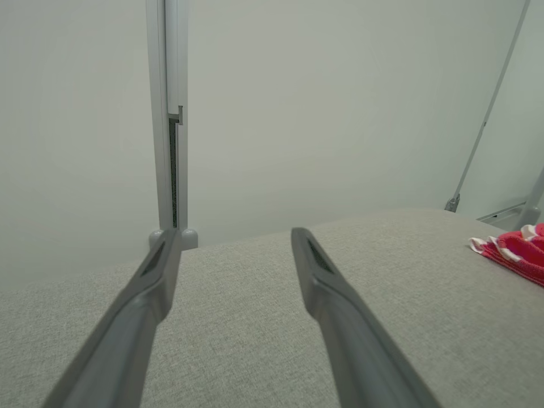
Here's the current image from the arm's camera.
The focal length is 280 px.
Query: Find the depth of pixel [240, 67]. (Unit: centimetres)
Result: 54.1 centimetres.
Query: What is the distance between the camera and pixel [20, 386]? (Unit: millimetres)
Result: 145 millimetres.
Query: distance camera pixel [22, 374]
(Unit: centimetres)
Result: 15.3 centimetres.
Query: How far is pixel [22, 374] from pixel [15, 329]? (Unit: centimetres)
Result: 5.3 centimetres.
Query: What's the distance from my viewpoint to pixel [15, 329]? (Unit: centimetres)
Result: 18.6 centimetres.
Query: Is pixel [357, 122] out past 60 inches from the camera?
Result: No.
